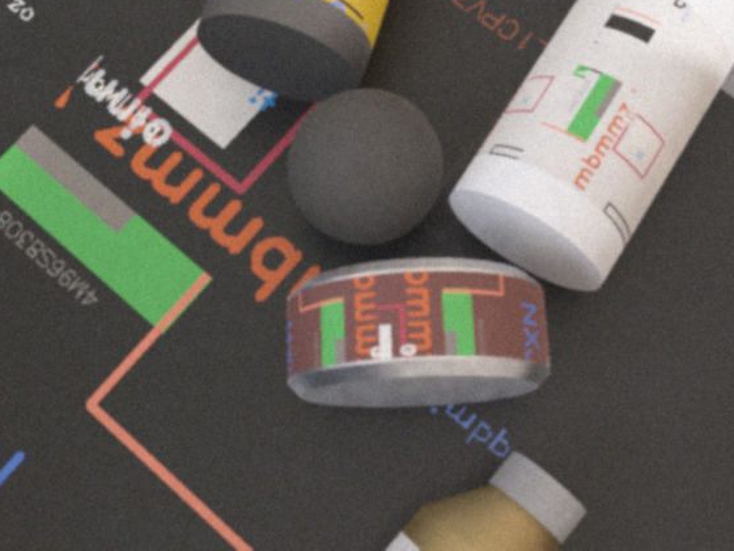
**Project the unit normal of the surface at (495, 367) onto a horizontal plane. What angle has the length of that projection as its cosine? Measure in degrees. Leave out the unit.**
37

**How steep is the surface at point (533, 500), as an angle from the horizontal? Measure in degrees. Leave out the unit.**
5

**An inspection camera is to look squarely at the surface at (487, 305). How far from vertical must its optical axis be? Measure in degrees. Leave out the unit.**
30

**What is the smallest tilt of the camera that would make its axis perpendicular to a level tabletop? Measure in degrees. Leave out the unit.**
14

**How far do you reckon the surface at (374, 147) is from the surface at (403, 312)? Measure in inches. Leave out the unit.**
3

